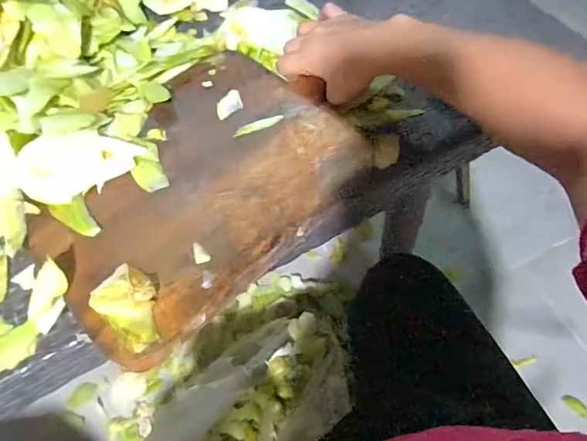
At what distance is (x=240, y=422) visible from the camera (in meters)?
0.71

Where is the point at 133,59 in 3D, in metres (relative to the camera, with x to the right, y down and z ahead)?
(-0.185, -0.185, 0.530)

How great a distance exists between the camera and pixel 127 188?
1.356 feet

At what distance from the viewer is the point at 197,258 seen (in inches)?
14.50

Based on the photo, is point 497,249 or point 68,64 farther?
point 497,249

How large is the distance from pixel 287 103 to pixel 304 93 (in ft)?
0.07

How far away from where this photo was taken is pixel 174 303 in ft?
1.15

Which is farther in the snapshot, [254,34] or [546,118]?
[254,34]

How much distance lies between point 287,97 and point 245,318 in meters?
0.70

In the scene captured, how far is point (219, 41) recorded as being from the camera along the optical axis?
0.54m

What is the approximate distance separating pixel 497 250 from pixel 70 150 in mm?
965

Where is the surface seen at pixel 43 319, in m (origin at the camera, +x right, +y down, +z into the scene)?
(-0.199, 0.078, 0.364)

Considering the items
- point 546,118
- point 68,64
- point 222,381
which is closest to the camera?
point 546,118

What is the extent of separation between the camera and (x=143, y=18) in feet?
1.91

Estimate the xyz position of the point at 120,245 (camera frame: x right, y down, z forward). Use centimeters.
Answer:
(-14.5, 2.1, 38.4)

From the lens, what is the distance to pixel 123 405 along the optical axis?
1.01 m

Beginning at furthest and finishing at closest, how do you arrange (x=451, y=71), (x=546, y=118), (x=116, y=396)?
(x=116, y=396)
(x=451, y=71)
(x=546, y=118)

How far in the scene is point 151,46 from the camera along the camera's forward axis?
0.56 meters

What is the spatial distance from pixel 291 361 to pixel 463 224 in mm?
604

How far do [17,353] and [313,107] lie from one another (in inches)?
13.04

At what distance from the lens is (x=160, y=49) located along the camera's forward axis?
551 mm

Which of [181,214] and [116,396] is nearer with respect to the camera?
[181,214]

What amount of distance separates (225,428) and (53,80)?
53.6cm
